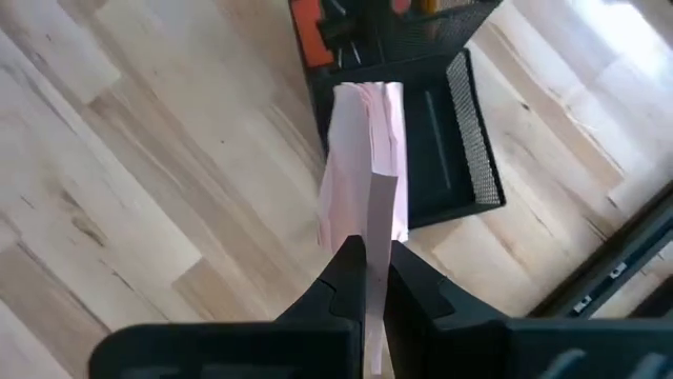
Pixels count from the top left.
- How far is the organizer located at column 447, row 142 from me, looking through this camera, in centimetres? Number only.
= 25.3
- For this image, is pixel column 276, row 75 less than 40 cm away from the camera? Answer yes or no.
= Yes.
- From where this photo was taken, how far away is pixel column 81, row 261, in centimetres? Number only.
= 24.8
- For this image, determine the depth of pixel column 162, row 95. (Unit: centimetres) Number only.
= 25.1
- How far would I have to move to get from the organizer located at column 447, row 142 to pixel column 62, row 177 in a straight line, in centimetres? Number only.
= 28.7
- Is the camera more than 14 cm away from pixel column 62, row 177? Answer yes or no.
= Yes.
